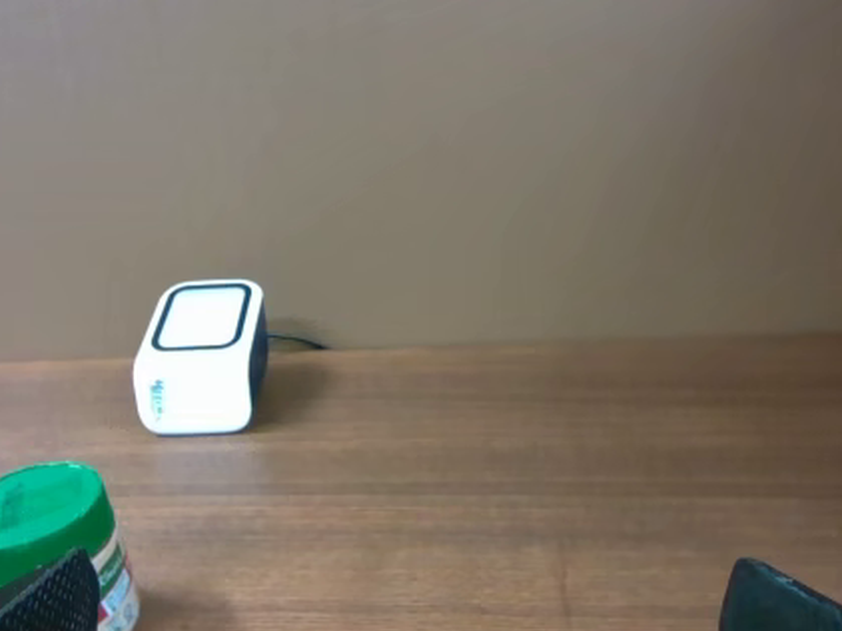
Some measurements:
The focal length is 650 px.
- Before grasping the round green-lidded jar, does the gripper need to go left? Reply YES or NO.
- YES
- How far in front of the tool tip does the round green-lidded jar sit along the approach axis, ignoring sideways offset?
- I'd say 15.9cm.
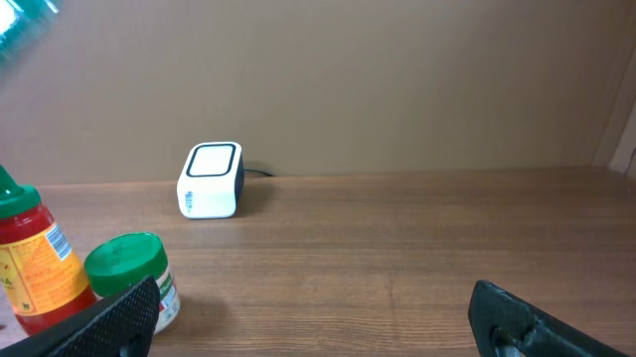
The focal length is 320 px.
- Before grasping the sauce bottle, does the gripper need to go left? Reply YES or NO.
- YES
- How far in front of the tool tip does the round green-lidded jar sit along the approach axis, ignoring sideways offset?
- I'd say 15.9cm.
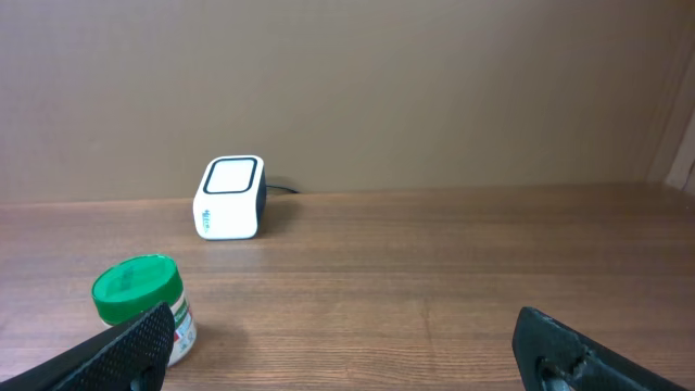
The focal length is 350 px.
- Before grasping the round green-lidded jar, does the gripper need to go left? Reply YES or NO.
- YES
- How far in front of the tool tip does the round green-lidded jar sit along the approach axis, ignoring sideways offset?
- I'd say 15.9cm.
